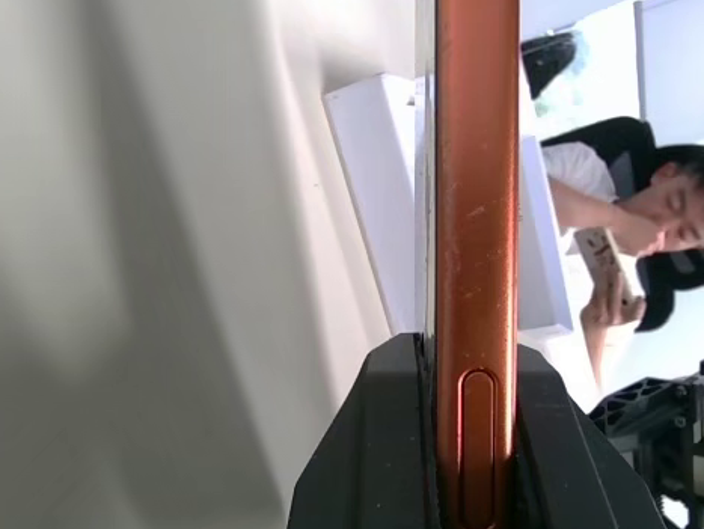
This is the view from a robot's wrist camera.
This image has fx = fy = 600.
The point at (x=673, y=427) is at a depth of 26.1 centimeters.
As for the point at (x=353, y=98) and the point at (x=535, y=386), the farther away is the point at (x=353, y=98).
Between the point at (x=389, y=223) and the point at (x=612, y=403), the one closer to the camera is the point at (x=389, y=223).
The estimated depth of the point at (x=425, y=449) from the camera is 6.4 centimeters.
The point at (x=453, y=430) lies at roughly 6.3 centimeters from the camera.
